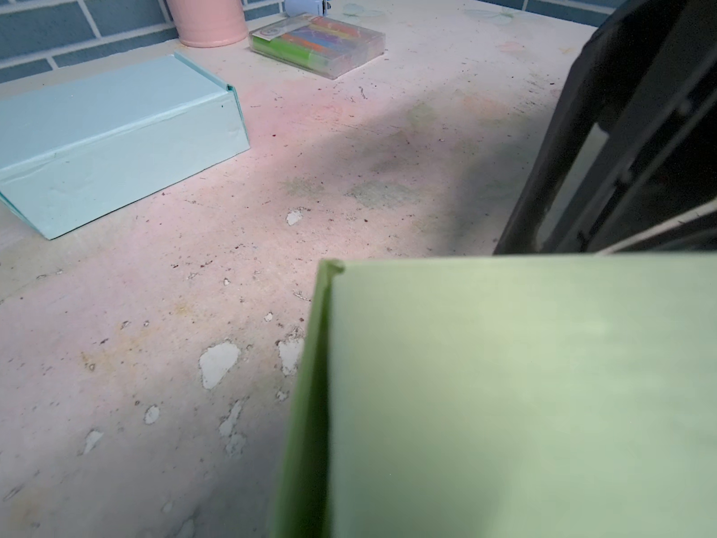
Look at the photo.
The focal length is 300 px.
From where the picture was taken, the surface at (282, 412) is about 12.8 cm away.
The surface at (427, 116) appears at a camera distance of 29.5 cm.
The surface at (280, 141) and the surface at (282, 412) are 21.7 cm apart.
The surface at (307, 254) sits 18.5 cm from the camera.
